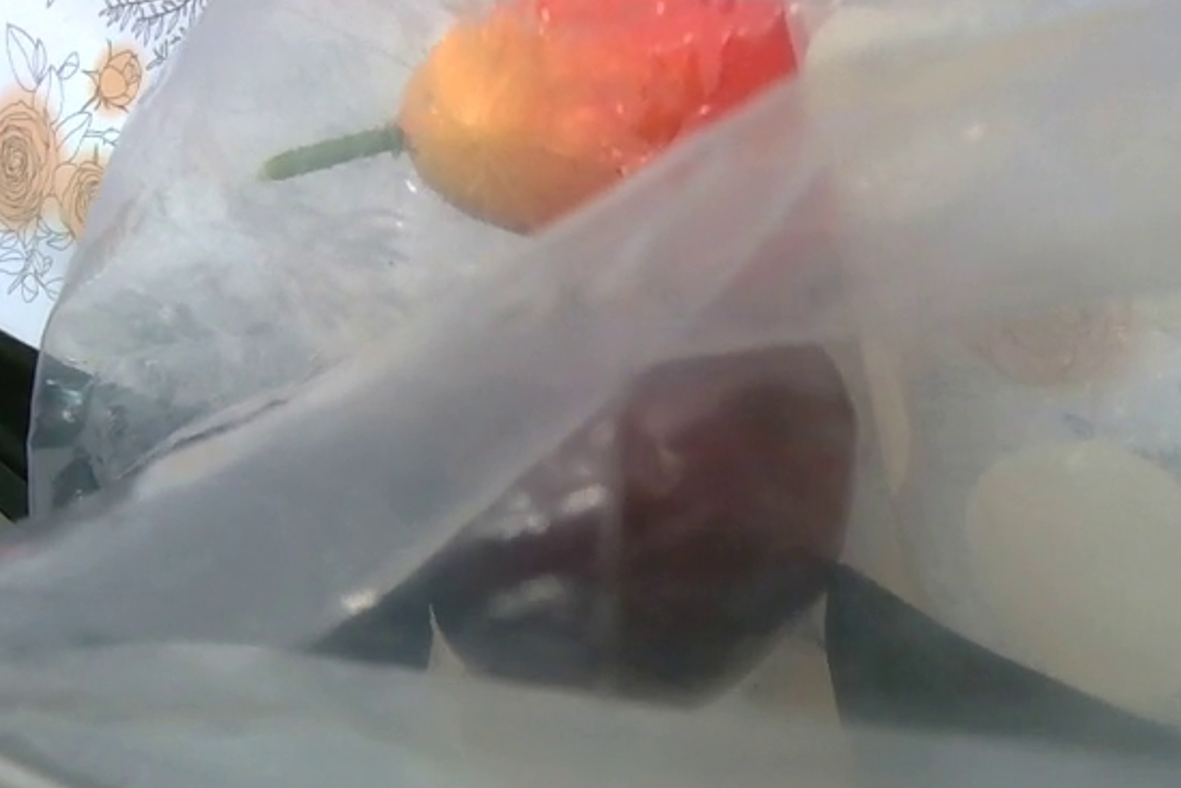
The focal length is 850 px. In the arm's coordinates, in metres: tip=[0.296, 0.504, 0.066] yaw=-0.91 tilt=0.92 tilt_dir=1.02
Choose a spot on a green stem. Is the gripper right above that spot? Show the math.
Green stem: pixel (351, 147)
Going straight down, the gripper lands at: (714, 562)
Error right in the picture: about -0.099 m
Error up in the picture: about 0.106 m
Picture right, in the arm's axes = (cos(yaw), sin(yaw)) = (cos(-0.91), sin(-0.91)) = (0.614, -0.790)
Picture up, in the arm's axes = (-sin(yaw), cos(yaw)) = (0.790, 0.614)
Move = error right * picture right + error up * picture up = -0.099 * (0.614, -0.790) + 0.106 * (0.790, 0.614) = (0.023, 0.143) m
Target = tip + move = (0.296, 0.504) + (0.023, 0.143) = (0.319, 0.647) m
Length of the move = sqrt(0.023^2 + 0.143^2) = 0.145 m
Lined up (within 0.02 m)? 0.145 >= 0.02, so no
